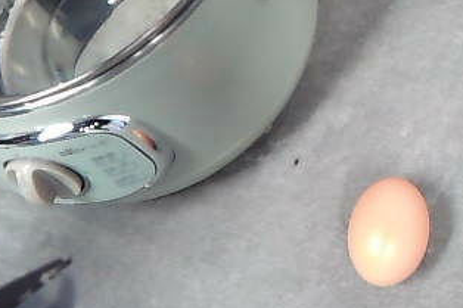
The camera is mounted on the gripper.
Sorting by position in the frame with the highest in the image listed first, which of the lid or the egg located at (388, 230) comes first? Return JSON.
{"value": "the lid"}
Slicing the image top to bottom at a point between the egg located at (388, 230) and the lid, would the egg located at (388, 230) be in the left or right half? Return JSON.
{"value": "right"}
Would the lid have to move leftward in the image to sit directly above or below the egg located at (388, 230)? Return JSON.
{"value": "no"}
